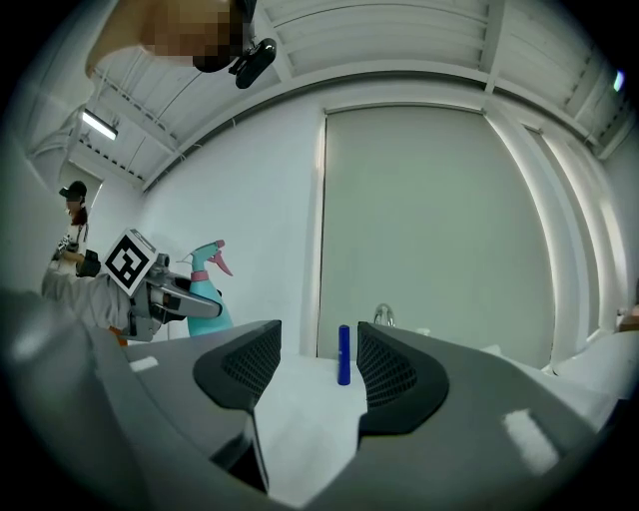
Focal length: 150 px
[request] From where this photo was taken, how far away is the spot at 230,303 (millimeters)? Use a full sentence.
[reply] The z-distance from the camera to the spot at 230,303 is 627 mm.
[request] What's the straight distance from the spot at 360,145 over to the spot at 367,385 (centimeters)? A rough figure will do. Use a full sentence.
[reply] The 3D distance between the spot at 360,145 and the spot at 367,385 comes to 115 cm.
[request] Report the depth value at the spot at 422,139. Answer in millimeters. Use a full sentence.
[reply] The spot at 422,139 sits 767 mm from the camera.
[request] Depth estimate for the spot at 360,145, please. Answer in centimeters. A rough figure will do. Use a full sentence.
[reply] Measured from the camera, the spot at 360,145 is 87 cm away.
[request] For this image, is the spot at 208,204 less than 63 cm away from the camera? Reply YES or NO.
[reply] NO.
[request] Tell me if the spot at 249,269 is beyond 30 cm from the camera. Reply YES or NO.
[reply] YES.
